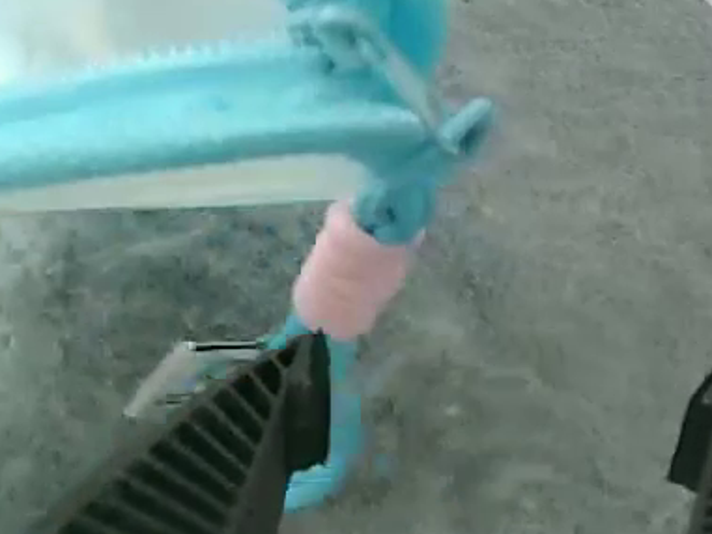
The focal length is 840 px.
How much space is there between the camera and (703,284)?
34.7 cm

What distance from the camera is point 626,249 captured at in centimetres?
34.8

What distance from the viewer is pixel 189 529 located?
9.0 cm

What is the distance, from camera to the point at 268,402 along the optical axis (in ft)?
0.364

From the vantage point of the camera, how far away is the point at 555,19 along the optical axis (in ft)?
1.341

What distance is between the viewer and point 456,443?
11.56 inches

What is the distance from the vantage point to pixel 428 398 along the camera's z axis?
30.0 cm

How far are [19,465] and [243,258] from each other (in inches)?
3.88

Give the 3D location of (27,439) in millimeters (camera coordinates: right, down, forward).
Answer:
(-101, 53, 269)

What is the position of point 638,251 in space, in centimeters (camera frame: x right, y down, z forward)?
(11.8, -0.7, 34.9)

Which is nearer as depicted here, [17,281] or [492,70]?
[17,281]

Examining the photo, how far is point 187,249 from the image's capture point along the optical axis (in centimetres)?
30.9

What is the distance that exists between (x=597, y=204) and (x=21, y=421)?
23.6cm

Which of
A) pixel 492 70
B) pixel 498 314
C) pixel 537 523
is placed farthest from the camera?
pixel 492 70

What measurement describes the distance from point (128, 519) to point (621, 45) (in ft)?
1.248

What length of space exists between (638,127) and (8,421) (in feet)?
0.939

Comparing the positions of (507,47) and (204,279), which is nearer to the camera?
(204,279)
